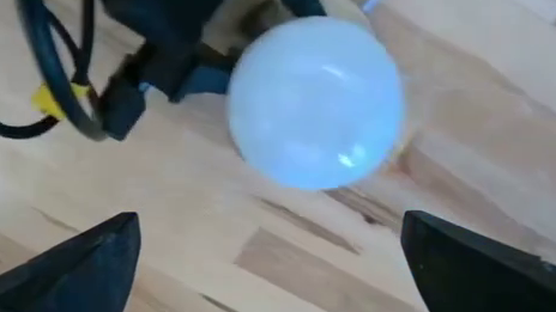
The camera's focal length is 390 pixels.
3D dist the surface at (251,183) to the surface at (64,237) ... 0.175 metres.
camera depth of the surface at (153,167) ... 0.296 metres.
the surface at (64,237) depth from viewpoint ... 0.322 metres.
true distance the surface at (352,267) to the surface at (153,167) ... 0.179 metres.
